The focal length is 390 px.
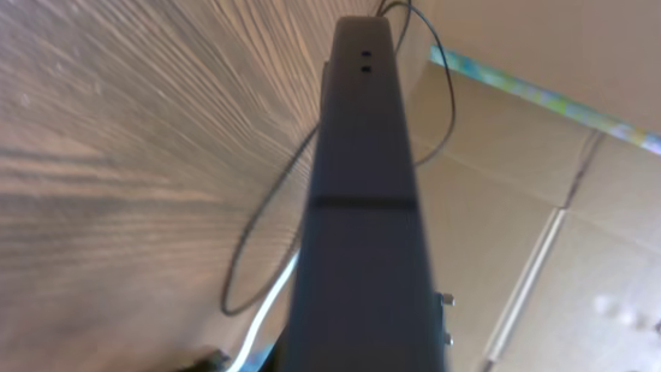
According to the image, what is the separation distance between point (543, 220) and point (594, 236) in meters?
0.106

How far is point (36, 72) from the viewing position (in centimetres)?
16.1

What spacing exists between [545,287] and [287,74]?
2.596 feet

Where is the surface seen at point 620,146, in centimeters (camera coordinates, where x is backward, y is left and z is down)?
(-89.0, -66.8, -9.1)

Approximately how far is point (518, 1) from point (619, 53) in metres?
0.202

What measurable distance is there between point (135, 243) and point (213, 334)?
276 millimetres

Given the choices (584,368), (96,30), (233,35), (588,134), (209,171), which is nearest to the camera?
(96,30)

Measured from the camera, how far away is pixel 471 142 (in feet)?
3.163

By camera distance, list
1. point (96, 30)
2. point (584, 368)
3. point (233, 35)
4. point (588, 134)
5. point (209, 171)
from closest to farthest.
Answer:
1. point (96, 30)
2. point (233, 35)
3. point (209, 171)
4. point (584, 368)
5. point (588, 134)

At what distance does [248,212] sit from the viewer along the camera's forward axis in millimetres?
426

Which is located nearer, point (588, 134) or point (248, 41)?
point (248, 41)

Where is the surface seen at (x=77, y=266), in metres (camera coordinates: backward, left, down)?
(-0.235, 0.154, 0.049)

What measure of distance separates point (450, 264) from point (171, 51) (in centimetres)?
83.0

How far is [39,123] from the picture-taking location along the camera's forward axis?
0.567 ft

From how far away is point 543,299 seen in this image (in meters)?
0.862

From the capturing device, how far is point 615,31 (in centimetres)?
65.3

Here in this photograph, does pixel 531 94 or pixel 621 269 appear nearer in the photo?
pixel 621 269

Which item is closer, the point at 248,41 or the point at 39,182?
the point at 39,182

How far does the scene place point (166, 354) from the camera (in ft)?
1.340

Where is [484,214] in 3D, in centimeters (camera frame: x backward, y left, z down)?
(-92.3, -36.4, 6.8)

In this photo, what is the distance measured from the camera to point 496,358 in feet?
2.819

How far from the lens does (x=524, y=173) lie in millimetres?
922

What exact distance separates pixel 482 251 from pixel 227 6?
2.712 feet
